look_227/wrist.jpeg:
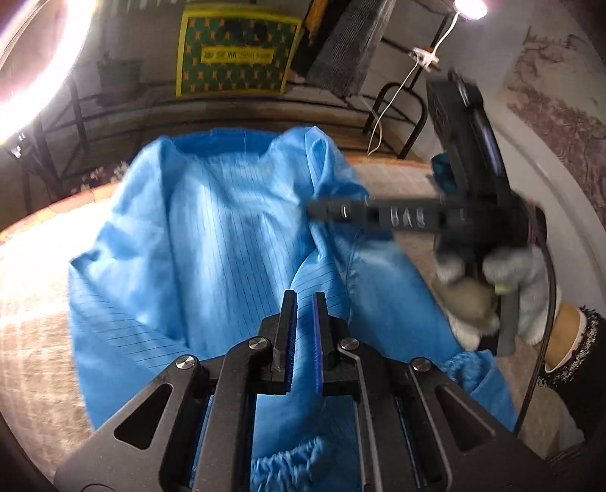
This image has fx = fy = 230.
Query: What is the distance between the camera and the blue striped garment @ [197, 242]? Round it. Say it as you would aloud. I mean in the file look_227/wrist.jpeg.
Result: Sixteen centimetres
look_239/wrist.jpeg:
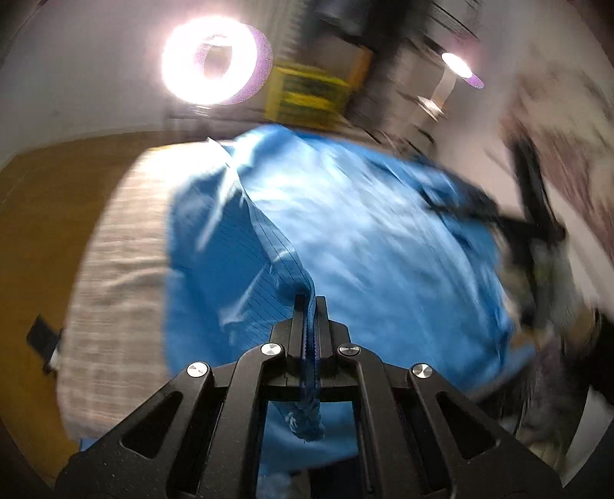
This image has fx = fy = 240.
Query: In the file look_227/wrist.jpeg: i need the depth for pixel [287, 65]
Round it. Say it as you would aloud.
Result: Fifty-six centimetres
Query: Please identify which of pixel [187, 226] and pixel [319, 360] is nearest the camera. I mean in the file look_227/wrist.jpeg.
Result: Pixel [319, 360]
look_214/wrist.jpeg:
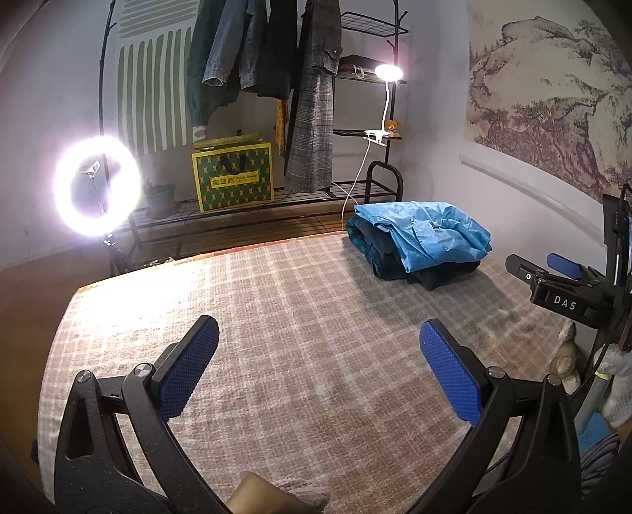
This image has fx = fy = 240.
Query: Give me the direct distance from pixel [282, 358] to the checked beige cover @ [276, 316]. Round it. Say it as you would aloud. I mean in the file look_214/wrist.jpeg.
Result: Nine centimetres
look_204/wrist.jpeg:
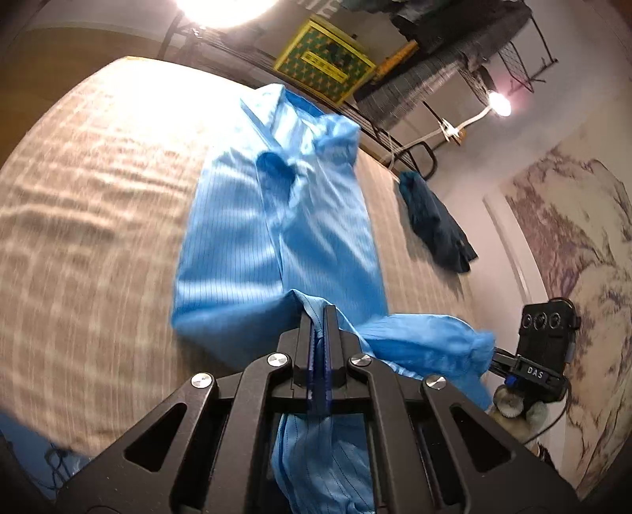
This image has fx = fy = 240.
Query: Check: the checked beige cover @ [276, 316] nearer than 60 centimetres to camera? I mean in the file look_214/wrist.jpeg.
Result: Yes
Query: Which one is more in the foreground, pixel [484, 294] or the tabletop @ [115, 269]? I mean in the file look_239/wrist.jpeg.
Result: The tabletop @ [115, 269]
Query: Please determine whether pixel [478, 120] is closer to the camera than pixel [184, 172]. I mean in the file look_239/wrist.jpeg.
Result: No
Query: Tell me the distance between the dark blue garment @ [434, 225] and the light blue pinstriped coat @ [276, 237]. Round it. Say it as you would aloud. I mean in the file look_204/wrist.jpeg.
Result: Forty-five centimetres
